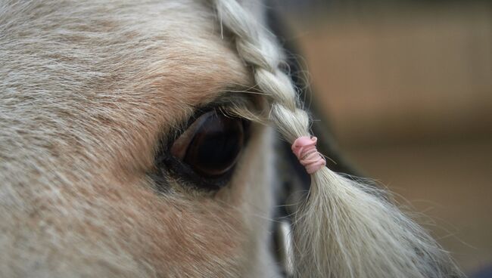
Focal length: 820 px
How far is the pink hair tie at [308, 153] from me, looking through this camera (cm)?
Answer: 39.7 centimeters
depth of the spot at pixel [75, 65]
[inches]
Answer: 15.0 inches
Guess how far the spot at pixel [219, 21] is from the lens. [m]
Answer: 0.428 meters
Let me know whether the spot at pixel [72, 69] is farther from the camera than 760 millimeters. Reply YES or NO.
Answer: NO
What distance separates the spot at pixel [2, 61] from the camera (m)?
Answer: 0.373 meters
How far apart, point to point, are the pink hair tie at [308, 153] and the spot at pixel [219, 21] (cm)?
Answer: 8.7 centimeters
